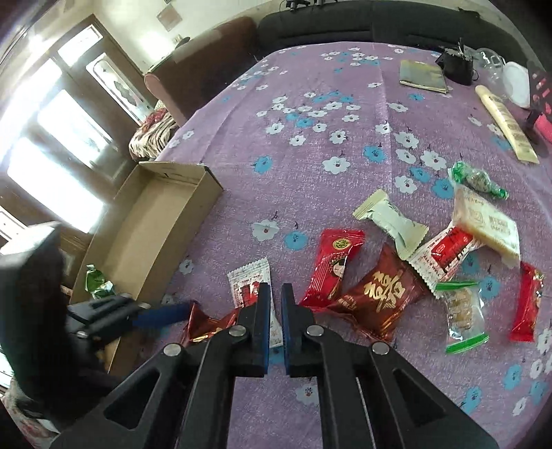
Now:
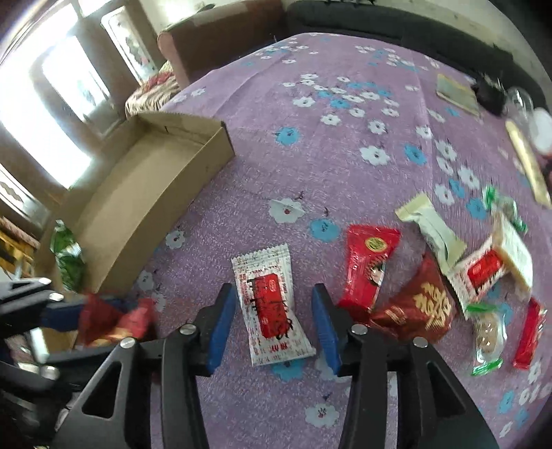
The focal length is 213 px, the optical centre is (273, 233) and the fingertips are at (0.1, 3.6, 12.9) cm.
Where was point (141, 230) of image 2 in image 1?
[158, 263]
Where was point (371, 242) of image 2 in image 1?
[338, 243]
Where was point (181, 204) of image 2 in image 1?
[187, 238]
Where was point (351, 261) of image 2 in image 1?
[318, 261]
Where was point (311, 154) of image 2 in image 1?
[282, 178]
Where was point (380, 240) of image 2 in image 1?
[346, 239]
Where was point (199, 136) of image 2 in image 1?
[192, 179]
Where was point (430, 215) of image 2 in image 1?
[382, 210]
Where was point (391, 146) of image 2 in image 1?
[351, 152]
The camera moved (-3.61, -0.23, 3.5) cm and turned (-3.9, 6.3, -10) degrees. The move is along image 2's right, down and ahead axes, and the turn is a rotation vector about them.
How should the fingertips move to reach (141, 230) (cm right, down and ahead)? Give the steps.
Match in image 1: (158, 263)
Lens distortion: large, but it has little effect on this depth
Corrected for the turn = (158, 263) rotated by (3.9, -6.3, 10) degrees = (124, 226)
Disparity in x = 124 - 141 = -17 px
Pixels from centre = 124 - 273 = -149 px
Depth = (focal length × move right - pixels from centre × move ahead) / disparity = (213 × (-3.61) - (-149) × 3.5) / (-17) = (-768.93 - (-521.5)) / (-17) = -247.43 / (-17) = 14.6 cm
Right of the camera ≈ -10.5 cm
Down from the camera ≈ -0.2 cm
From the fingertips = (right, down, depth) - fingertips = (-10.5, -0.2, 14.6) - (0.1, 3.6, 12.9) = (-10.6, -3.8, 1.7) cm
Between the fingers? no
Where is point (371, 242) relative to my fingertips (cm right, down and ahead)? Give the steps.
Match in image 1: (338, 243)
Lens distortion: too large to triangulate
Depth ≈ 12.0 cm
Right of the camera ≈ 6.0 cm
Down from the camera ≈ 0.6 cm
From the fingertips = (right, down, depth) - fingertips = (6.0, 0.6, 12.0) - (0.1, 3.6, 12.9) = (5.9, -3.0, -0.9) cm
Between the fingers? no
